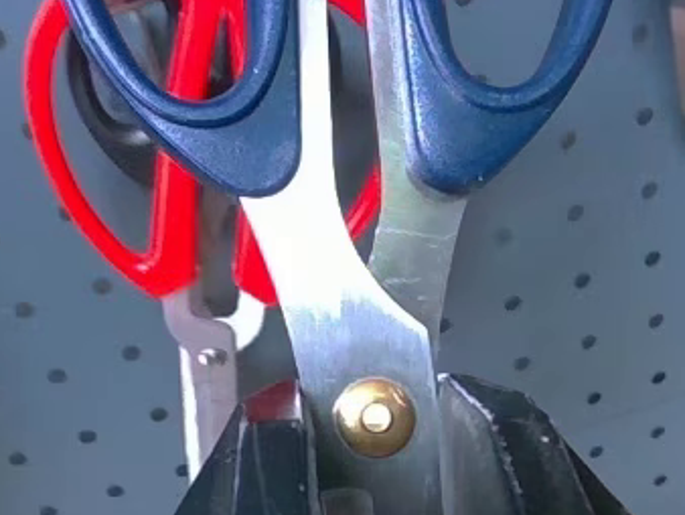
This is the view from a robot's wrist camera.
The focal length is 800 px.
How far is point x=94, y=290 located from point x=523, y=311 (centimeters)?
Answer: About 13.9 cm apart.
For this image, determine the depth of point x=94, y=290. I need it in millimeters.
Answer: Looks like 239 mm.
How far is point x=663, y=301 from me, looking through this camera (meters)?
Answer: Estimated at 0.280 m.
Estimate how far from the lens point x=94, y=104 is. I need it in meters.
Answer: It's roughly 0.198 m from the lens.
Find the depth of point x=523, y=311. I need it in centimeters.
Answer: I'd estimate 27.1 cm.
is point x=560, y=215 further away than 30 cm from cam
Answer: Nope
